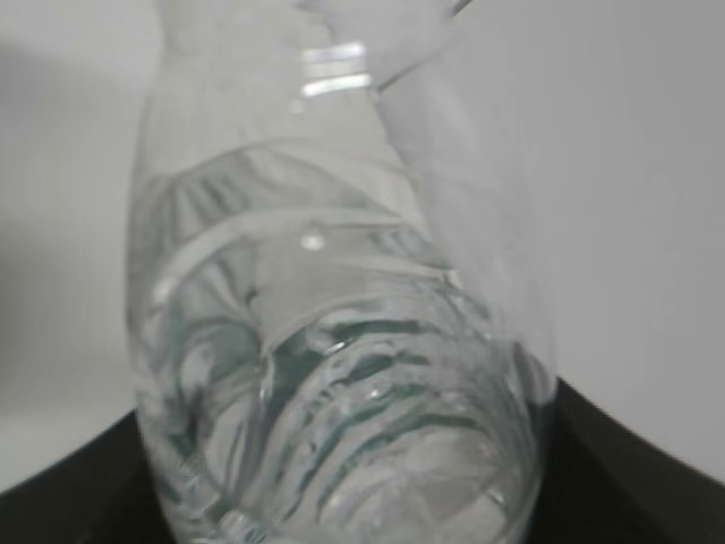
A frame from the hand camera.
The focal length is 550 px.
[request] Depth reading at point (581, 70)?
[reply] around 35.8 cm
[request] Please report the distance between the lens and point (634, 67).
[reply] around 33.6 cm
[request] Give me the range from the camera to point (69, 485).
[reply] around 6.9 cm
[request] Distance of point (585, 20) from the lens?
[reply] around 35.8 cm
[request] Need the farther of point (517, 478) and point (56, 428) from the camera.
[reply] point (56, 428)
[request] How far into the scene is point (589, 461), counting from the camera?
[reply] around 7.4 cm
[request] Between point (589, 461) and point (56, 428), how far is it?
[reply] around 16.0 cm
